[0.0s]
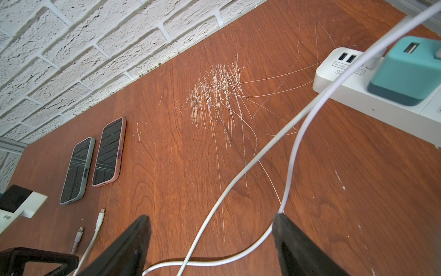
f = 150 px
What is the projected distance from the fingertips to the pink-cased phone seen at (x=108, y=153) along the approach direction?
9.7 inches
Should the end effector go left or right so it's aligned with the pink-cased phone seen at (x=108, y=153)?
Left
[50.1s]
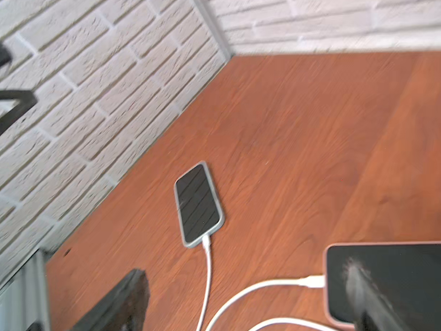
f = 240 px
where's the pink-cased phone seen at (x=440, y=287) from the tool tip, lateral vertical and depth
Right by 6.6 inches; down by 4.5 inches; forward by 3.1 inches
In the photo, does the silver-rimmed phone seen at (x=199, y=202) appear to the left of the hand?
Yep
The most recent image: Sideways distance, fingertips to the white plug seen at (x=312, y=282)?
Right by 2.7 inches
